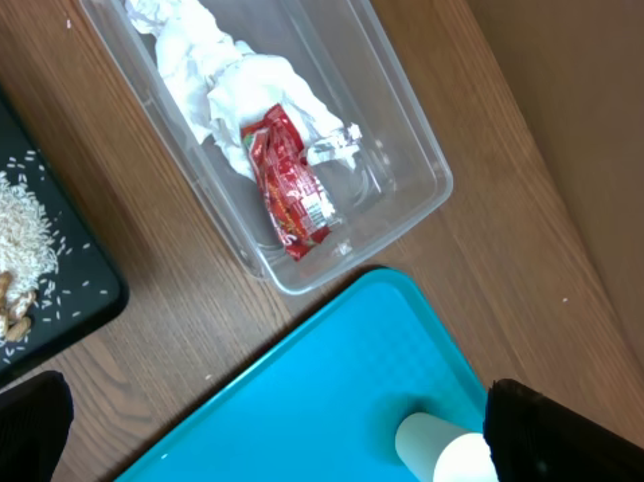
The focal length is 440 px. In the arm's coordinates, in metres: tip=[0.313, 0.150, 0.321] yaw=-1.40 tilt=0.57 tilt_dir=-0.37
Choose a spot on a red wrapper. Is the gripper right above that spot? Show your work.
Red wrapper: pixel (300, 207)
Going straight down, the gripper lands at: (167, 285)
Gap right in the picture ≈ 0.118 m
Gap up in the picture ≈ 0.074 m
Picture right, in the arm's axes = (cos(yaw), sin(yaw)) = (cos(-1.40), sin(-1.40)) = (0.170, -0.985)
Picture up, in the arm's axes = (-sin(yaw), cos(yaw)) = (0.985, 0.170)
Move = gap right × picture right + gap up × picture up = 0.118 × (0.170, -0.985) + 0.074 × (0.985, 0.170) = (0.093, -0.104) m
New position = tip + move = (0.313, 0.150) + (0.093, -0.104) = (0.406, 0.046) m
Length of the move = √(0.093² + (-0.104)²) = 0.140 m
Lined up (within 0.02 m)? 0.140 ≥ 0.02, so no
